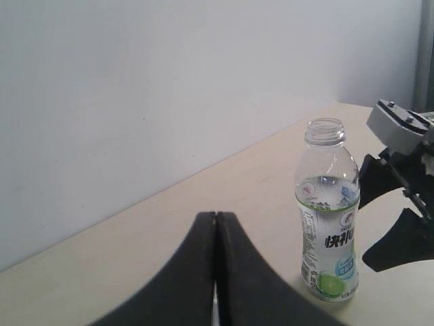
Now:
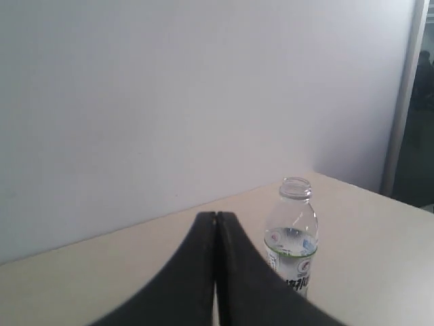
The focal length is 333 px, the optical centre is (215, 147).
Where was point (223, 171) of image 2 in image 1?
[238, 121]
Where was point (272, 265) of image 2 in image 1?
[310, 224]
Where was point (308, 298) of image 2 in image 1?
[353, 244]
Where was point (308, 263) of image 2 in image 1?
[352, 214]
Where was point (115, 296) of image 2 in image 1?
[147, 274]
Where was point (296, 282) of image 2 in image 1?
[339, 236]
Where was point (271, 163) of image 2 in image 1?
[290, 102]
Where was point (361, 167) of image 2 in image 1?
[388, 87]
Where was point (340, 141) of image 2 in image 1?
[362, 63]
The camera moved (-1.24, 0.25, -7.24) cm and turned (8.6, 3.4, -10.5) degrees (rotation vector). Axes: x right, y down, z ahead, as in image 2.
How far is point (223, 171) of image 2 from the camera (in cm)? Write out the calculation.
Same point in image 1: (238, 121)
Lens distortion: small
With the camera's turn undone = (238, 121) rotated by (-8.6, -3.4, 10.5) degrees = (218, 174)
Parallax in x = 218 - 223 = -5 px, too small to triangulate
Depth: about 88.8 cm
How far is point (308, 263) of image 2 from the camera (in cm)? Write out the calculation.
Same point in image 1: (352, 214)
Lens distortion: small
With the camera's turn undone = (352, 214) rotated by (-8.6, -3.4, 10.5) degrees = (316, 289)
Parallax in y = 289 - 263 = 26 px
Pixels from centre = 289 - 147 = 142 px
Depth = (focal length * move down - pixels from centre * move ahead) / parallax = (333 * 0.25 - 142 * (-7.24)) / 26 = (83.25 - (-1028.08)) / 26 = 1111.33 / 26 = 42.7 cm
